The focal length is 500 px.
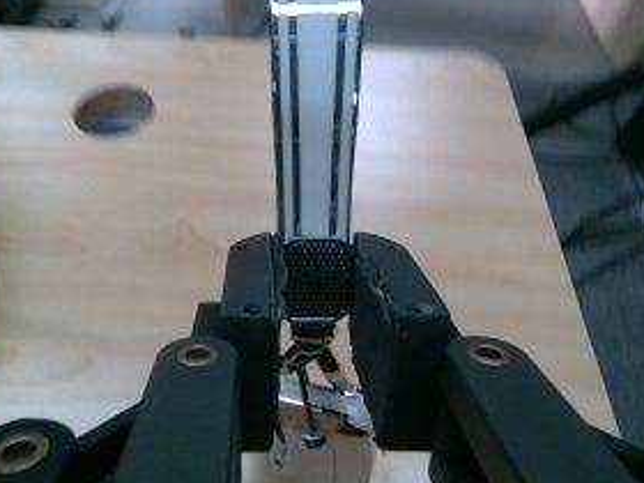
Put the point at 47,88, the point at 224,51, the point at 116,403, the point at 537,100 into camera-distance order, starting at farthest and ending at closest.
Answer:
the point at 537,100 > the point at 224,51 > the point at 47,88 > the point at 116,403

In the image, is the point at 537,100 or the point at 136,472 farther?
the point at 537,100

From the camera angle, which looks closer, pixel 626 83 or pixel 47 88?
pixel 47 88

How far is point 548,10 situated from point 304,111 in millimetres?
1890

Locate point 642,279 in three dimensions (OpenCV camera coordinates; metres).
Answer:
(0.641, 0.077, 1.067)

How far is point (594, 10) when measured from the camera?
5.453 ft

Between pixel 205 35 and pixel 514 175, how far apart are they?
1.514m

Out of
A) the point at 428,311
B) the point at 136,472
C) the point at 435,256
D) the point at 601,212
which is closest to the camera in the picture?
the point at 136,472

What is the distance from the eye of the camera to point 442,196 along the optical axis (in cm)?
27.1

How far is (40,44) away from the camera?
334mm

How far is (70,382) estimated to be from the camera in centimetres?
19.3

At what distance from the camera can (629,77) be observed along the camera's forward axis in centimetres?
108.0

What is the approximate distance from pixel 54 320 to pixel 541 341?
21.2cm

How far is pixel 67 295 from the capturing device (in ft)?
0.711

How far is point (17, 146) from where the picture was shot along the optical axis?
27.1 centimetres

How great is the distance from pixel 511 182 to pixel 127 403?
222 mm

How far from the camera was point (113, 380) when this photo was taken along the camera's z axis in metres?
0.196

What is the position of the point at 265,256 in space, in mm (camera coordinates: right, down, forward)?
(-11, 3, 94)

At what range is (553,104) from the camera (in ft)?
3.879

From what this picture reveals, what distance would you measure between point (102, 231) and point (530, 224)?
0.215 metres

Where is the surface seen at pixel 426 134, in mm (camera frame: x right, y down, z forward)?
(60, -62, 300)

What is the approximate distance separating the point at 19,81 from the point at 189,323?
21.7 centimetres

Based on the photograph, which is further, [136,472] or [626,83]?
[626,83]
